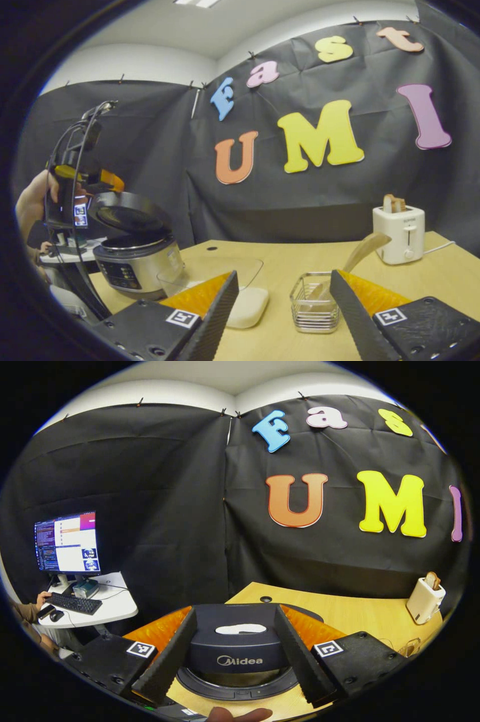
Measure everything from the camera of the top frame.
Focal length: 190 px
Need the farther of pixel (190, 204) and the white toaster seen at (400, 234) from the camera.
Pixel (190, 204)
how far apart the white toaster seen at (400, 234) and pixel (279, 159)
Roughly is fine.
About 615 millimeters
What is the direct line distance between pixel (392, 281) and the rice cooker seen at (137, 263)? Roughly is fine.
About 600 millimeters
